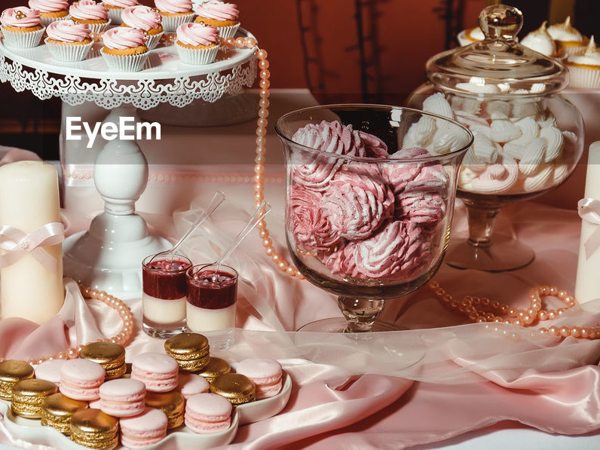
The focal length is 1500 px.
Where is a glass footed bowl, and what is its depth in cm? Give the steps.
Position in the image: (367, 203)
Edges: (365, 330), (369, 105)
Span in the image = √((369 − 365)² + (330 − 105)²) = 225 px
True span ≈ 19.5 cm
Depth = focal length × true span ÷ span in the image = 1500 × 19.5 ÷ 225 = 130.0 cm
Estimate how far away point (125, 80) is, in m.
1.543
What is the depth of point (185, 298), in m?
1.433
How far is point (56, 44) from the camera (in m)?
1.535
